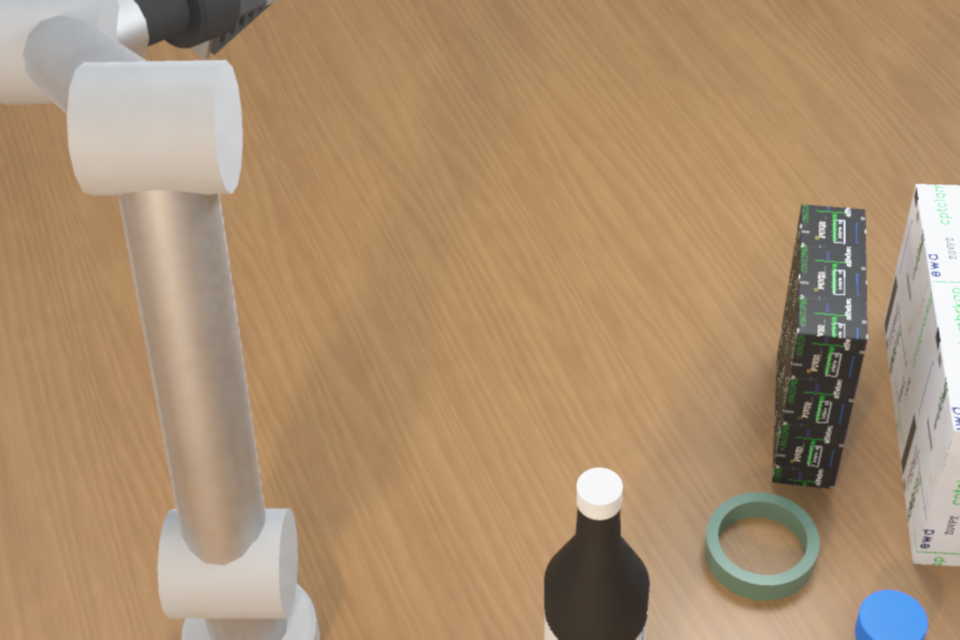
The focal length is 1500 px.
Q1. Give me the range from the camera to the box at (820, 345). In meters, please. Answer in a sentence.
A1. From the lens, the box at (820, 345) is about 1.21 m away.

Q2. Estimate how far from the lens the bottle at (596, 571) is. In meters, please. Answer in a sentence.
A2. The camera's distance to the bottle at (596, 571) comes out to 1.03 m.

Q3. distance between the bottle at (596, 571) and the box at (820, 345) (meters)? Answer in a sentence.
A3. The bottle at (596, 571) and the box at (820, 345) sit about 0.31 m from each other.

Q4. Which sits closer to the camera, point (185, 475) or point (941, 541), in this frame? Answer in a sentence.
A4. Looking at point (185, 475) and point (941, 541), the camera sits closer to point (185, 475).

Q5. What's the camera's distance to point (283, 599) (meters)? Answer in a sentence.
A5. Point (283, 599) sits 1.14 m from the camera.

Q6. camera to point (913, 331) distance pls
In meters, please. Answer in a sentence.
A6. Measured from the camera, point (913, 331) is 1.33 m away.

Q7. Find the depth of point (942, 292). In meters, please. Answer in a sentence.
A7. The distance between the lens and point (942, 292) is 1.25 m.

